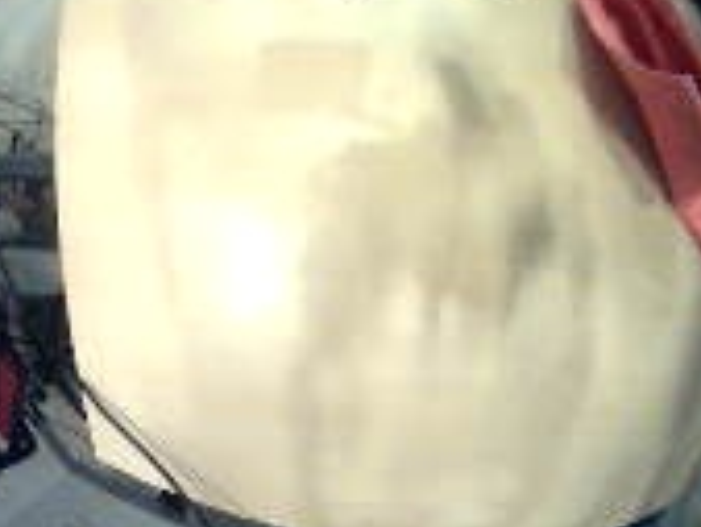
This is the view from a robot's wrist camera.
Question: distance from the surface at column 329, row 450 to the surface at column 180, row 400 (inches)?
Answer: 4.8 inches.

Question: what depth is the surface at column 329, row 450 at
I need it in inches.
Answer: 8.1 inches.

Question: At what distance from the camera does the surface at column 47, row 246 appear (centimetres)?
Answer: 63.7 centimetres.

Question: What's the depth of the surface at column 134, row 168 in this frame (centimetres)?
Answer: 17.6 centimetres.

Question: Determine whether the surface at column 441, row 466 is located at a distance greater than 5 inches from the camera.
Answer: Yes.

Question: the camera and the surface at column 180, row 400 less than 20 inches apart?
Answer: Yes.

